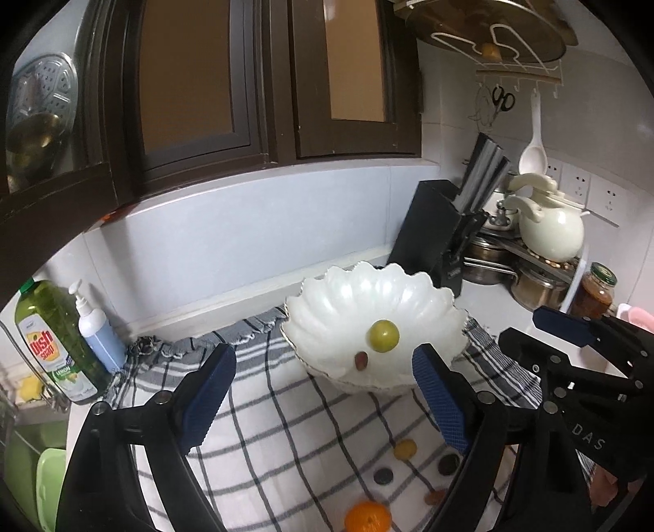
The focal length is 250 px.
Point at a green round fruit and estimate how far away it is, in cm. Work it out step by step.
Position in the image: (382, 335)
Edges: (371, 348), (394, 325)
Size in the image = √((394 - 371)² + (348 - 325)²) = 33 px
True size ≈ 4.8 cm
Depth = focal length · true size / size in the image = 250 · 4.8 / 33 = 36.4 cm
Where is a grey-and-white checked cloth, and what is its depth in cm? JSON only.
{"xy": [291, 449], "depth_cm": 24.7}
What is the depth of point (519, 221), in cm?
38.9
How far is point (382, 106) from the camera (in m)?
0.491
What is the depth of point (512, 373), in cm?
29.6
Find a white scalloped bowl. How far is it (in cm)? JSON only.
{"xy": [332, 314], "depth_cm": 44.0}
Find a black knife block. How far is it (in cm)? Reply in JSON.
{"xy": [434, 235], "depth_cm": 40.2}
